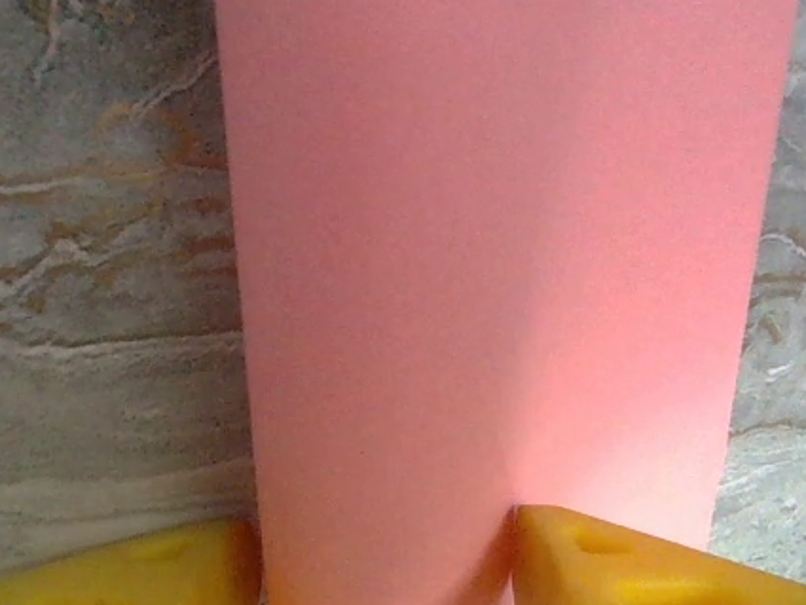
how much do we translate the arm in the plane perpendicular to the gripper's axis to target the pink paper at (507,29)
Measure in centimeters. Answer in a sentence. To face the pink paper at (507,29) head-on, the hand should translate 1.3 cm right and 6.1 cm up.
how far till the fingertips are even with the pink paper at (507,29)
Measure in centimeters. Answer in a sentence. In the pointing direction, the distance still to close between the jaws and the pink paper at (507,29) is 0.9 cm.
